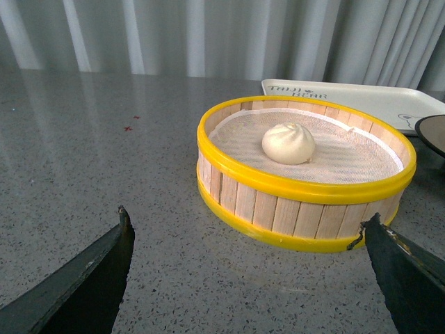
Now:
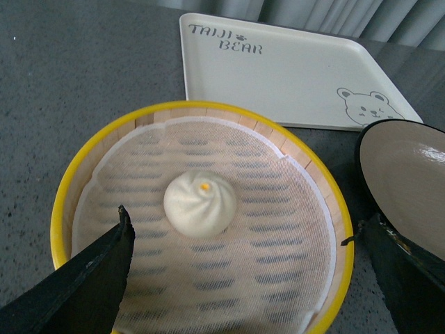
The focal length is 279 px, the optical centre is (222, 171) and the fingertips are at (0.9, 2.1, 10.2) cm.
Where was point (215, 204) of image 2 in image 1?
[299, 133]
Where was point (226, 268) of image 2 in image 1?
[311, 179]
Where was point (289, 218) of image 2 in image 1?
[360, 162]
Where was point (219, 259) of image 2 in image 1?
[305, 174]
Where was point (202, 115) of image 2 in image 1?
[285, 107]
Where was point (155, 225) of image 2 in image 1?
[256, 157]
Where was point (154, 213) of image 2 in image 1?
[254, 152]
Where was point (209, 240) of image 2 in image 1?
[296, 165]
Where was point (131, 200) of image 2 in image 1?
[239, 146]
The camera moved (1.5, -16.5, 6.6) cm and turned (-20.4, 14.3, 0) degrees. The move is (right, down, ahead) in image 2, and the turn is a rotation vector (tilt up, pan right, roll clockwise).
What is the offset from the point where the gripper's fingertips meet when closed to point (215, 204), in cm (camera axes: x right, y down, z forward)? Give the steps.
Same point in image 1: (299, 133)
Lens distortion: small
With the camera's turn undone = (299, 133) rotated by (20.4, -14.3, 0) degrees = (232, 25)
Shift in y = 25 - 204 = -179 px
Pixels from centre = 25 - 171 = -146 px
Depth = (focal length · move down - pixels from centre · move ahead) / shift = (279 · (-16.5) - (-146) · 6.6) / (-179) = (-4603.5 - (-963.6)) / (-179) = -3639.9 / (-179) = 20.3 cm
Right of the camera = (x - centre x) · depth / focal length = (215 - 222) · 20.3 / 279 = -0.5 cm
Down from the camera = (y - centre y) · depth / focal length = (204 - 171) · 20.3 / 279 = 2.4 cm
From the fingertips = (right, down, depth) - fingertips = (-0.5, 2.4, 20.3) - (0.9, 2.1, 10.2) = (-1.4, 0.3, 10.1) cm
Between the fingers? no
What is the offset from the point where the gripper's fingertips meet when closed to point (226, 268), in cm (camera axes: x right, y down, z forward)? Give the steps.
Same point in image 1: (311, 179)
Lens distortion: small
With the camera's turn undone = (311, 179) rotated by (20.4, -14.3, 0) degrees = (241, 78)
Shift in y = 78 - 268 = -190 px
Pixels from centre = 78 - 171 = -93 px
Depth = (focal length · move down - pixels from centre · move ahead) / shift = (279 · (-16.5) - (-93) · 6.6) / (-190) = (-4603.5 - (-613.8)) / (-190) = -3989.7 / (-190) = 21.0 cm
Right of the camera = (x - centre x) · depth / focal length = (226 - 222) · 21.0 / 279 = 0.3 cm
Down from the camera = (y - centre y) · depth / focal length = (268 - 171) · 21.0 / 279 = 7.3 cm
From the fingertips = (right, down, depth) - fingertips = (0.3, 7.3, 21.0) - (0.9, 2.1, 10.2) = (-0.6, 5.2, 10.8) cm
Between the fingers? no
